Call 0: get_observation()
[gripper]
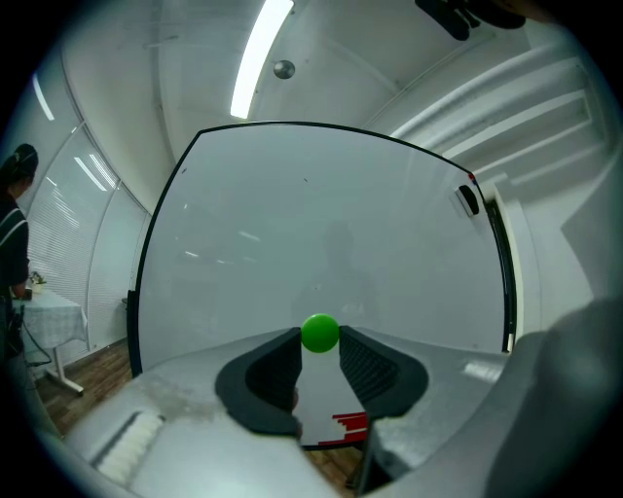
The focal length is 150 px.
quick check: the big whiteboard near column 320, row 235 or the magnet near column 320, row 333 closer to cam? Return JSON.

{"result": "magnet"}

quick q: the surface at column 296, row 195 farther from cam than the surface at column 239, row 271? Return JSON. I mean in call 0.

{"result": true}

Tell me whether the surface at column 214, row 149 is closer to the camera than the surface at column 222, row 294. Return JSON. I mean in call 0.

{"result": false}

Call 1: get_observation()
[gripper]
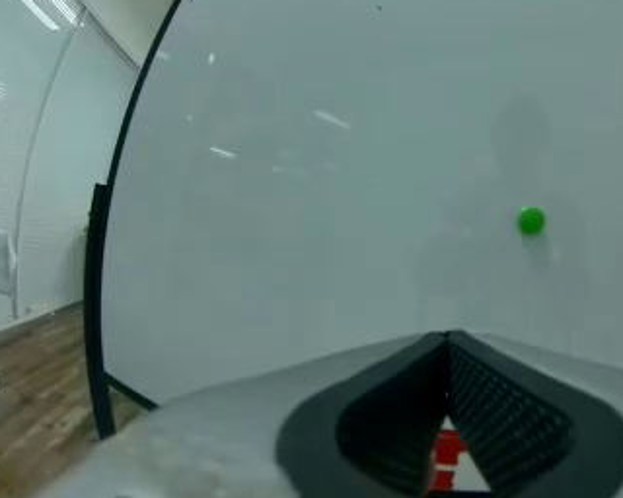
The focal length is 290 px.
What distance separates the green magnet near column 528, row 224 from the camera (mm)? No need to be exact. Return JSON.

{"result_mm": 251}

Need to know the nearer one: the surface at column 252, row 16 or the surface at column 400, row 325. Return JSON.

{"result": "surface at column 400, row 325"}

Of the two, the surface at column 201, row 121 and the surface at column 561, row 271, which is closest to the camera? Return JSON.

{"result": "surface at column 561, row 271"}

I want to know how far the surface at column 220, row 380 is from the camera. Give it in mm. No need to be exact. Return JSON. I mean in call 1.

{"result_mm": 413}

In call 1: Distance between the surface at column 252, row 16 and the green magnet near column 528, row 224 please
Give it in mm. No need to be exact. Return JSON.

{"result_mm": 478}

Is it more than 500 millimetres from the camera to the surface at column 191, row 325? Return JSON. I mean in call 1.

{"result": false}

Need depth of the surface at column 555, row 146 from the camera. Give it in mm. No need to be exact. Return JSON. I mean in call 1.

{"result_mm": 229}

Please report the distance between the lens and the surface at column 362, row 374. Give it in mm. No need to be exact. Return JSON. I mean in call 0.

{"result_mm": 67}

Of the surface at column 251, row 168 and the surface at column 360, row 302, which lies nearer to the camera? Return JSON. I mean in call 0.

{"result": "surface at column 360, row 302"}

